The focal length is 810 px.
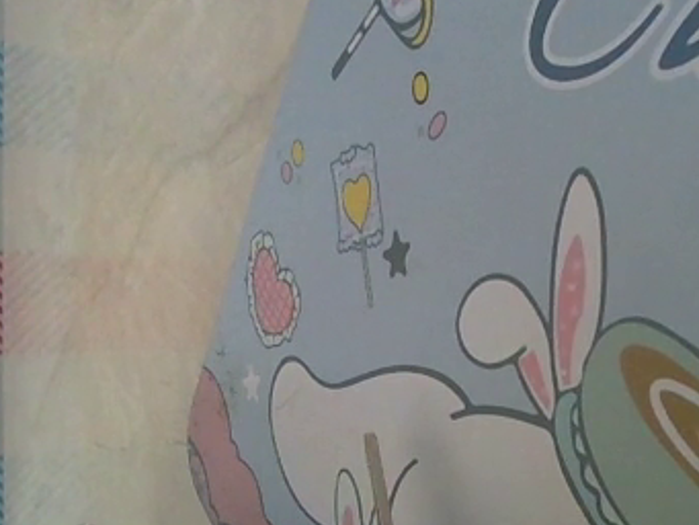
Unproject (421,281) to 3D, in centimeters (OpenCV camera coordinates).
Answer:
(1.1, 0.3, 12.5)

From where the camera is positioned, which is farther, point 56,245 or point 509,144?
point 56,245

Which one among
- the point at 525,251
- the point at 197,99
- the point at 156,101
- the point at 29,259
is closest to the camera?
the point at 525,251

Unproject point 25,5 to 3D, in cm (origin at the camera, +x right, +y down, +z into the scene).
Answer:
(-22.7, -18.0, 60.1)

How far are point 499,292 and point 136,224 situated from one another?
326mm

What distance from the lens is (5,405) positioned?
2.069 ft

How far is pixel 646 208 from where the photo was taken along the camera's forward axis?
0.083m

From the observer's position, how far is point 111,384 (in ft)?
1.411

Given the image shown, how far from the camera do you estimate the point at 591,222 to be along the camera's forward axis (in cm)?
9.1

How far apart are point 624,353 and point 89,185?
1.403 feet

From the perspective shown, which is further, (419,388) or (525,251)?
(419,388)

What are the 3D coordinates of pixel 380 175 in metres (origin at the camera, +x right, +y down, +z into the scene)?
(0.005, -0.015, 0.140)

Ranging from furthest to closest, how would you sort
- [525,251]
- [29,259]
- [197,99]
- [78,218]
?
[29,259] → [78,218] → [197,99] → [525,251]

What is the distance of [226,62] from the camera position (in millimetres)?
328

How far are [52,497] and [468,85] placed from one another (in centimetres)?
48.5

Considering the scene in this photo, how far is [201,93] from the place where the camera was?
0.346 m

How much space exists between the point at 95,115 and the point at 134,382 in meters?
0.156

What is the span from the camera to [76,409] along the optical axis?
1.578 feet

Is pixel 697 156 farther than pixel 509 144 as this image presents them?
No

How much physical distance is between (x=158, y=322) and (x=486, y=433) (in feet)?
0.959

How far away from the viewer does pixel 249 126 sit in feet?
1.019

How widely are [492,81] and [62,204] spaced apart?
446mm

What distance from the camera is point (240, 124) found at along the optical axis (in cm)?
31.6
